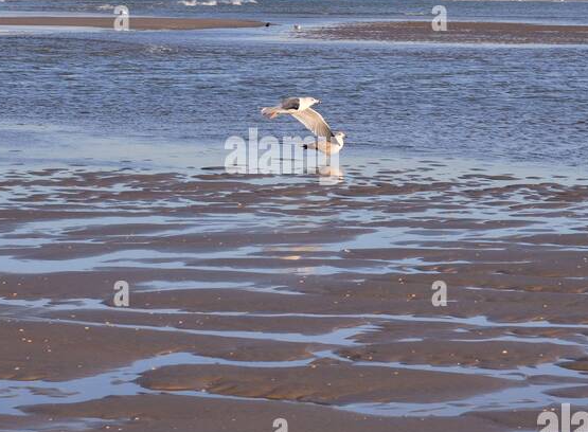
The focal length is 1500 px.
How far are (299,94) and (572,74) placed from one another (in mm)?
8212

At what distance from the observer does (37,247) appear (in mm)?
12859

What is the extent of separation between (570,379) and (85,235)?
5.91 m

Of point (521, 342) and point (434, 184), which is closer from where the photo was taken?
point (521, 342)

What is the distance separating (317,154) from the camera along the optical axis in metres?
19.8

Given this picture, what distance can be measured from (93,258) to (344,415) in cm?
480

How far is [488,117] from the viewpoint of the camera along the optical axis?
24658 mm

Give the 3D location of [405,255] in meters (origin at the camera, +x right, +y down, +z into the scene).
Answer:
(0.94, 0.34, 12.64)

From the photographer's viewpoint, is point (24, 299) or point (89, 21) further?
point (89, 21)

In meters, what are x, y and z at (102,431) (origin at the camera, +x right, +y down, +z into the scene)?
(-0.99, 1.11, 7.71)

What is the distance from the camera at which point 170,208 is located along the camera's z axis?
15178mm

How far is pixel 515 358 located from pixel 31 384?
2989mm

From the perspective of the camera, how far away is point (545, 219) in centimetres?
1454

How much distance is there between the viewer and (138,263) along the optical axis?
12235 mm

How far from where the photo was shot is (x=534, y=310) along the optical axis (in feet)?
35.0

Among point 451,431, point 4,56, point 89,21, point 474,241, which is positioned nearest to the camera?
point 451,431

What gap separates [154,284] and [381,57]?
31.3 metres

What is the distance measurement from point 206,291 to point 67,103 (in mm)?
17006

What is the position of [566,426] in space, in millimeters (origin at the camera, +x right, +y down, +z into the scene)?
(1428, 1103, 7863)

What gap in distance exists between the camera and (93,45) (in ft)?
160

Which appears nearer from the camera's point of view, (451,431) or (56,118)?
(451,431)

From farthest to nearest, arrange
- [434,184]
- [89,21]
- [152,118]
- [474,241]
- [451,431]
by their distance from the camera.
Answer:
[89,21]
[152,118]
[434,184]
[474,241]
[451,431]

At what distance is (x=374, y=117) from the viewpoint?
2503 cm
